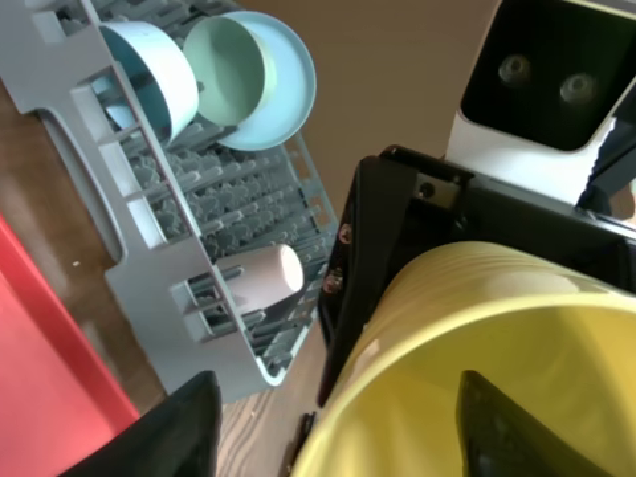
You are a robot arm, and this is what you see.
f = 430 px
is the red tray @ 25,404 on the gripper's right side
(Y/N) N.
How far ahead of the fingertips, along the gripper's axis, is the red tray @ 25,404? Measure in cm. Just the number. 13.7
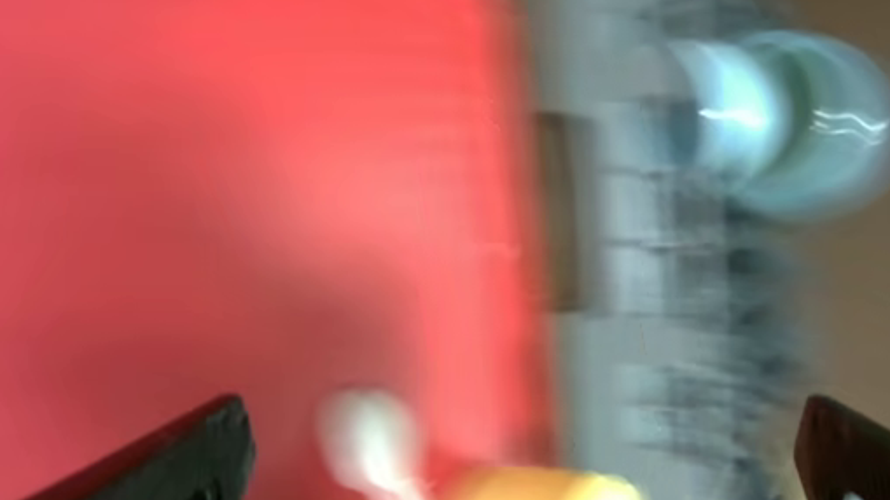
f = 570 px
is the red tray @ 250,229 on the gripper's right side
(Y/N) N.
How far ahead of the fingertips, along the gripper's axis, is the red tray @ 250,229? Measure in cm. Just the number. 12.7
